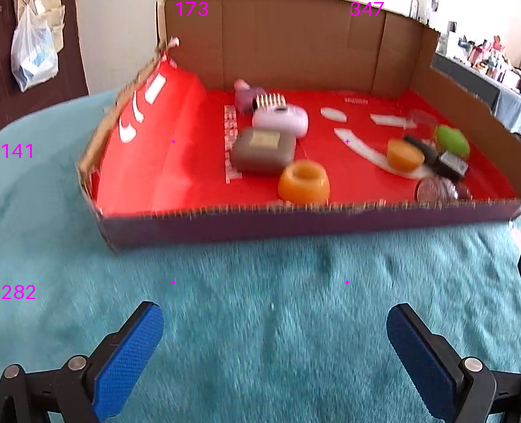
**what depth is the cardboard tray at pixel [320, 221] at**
5.7 inches

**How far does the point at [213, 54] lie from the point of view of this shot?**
11.9 inches

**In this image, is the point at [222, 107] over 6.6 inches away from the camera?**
Yes

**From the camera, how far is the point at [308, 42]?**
11.8 inches

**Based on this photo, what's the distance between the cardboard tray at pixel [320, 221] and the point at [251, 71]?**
10.5 inches

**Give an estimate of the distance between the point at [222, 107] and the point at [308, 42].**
5.7 inches

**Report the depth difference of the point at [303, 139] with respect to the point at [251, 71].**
-3.0 inches

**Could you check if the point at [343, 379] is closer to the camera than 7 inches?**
Yes

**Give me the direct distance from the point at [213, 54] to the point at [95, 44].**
49.1 inches

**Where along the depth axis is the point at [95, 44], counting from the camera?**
39.7 inches

